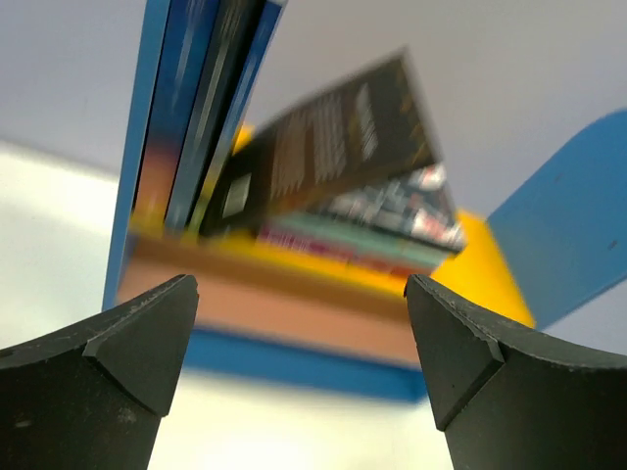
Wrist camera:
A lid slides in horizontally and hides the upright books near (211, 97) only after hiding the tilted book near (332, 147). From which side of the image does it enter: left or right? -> right
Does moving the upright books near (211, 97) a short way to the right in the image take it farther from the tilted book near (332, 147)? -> no
